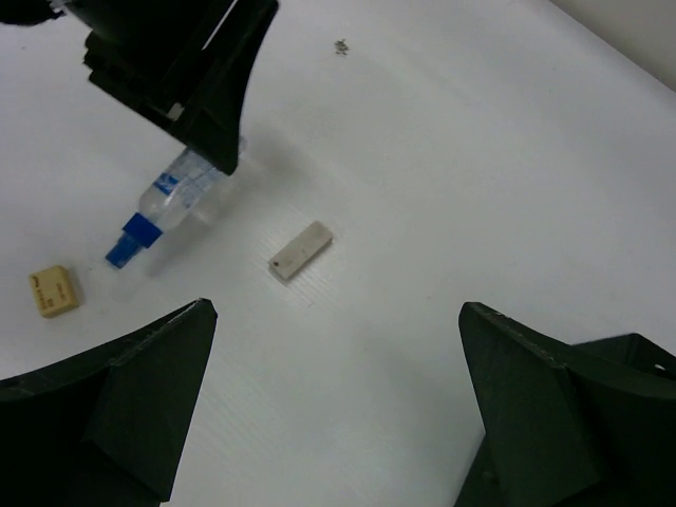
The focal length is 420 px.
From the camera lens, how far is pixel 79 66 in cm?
37.1

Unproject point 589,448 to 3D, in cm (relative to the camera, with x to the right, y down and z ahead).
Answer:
(4.4, 3.4, 7.1)

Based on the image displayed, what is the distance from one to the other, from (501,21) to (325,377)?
0.443m

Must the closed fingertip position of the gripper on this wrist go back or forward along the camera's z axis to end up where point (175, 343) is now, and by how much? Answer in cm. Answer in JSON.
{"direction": "back", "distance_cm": 3.2}

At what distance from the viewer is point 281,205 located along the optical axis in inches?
13.92

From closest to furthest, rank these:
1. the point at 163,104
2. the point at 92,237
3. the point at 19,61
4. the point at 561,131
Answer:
the point at 163,104 → the point at 92,237 → the point at 19,61 → the point at 561,131

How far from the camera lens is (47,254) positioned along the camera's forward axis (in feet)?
1.018

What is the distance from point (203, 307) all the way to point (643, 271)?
41.6 centimetres

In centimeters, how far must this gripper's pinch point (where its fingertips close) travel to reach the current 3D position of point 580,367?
8.2

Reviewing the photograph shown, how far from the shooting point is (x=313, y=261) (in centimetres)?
34.0

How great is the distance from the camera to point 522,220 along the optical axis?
386 mm

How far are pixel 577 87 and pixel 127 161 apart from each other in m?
0.470

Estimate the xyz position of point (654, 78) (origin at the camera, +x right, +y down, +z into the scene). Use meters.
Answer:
(0.374, -0.202, 0.480)

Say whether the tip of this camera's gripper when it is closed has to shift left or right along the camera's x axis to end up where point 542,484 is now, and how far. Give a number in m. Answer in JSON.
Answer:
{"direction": "right", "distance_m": 0.045}

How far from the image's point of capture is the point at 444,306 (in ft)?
1.129

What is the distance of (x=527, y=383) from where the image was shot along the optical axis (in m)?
0.095

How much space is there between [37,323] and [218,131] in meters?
0.190

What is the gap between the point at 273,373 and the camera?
0.306m

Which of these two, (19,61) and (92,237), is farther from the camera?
(19,61)

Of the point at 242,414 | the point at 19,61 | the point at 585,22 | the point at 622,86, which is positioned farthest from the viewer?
the point at 585,22

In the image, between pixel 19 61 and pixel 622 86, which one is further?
pixel 622 86

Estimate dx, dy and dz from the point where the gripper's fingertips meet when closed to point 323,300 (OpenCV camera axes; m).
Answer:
(-0.008, 0.018, 0.181)

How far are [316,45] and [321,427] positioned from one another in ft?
1.172

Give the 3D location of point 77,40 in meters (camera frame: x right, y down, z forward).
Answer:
(-0.237, -0.195, 0.380)

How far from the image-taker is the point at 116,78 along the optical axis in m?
0.224

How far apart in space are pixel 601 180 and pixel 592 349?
24.8 centimetres

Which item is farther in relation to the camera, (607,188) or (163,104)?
(607,188)
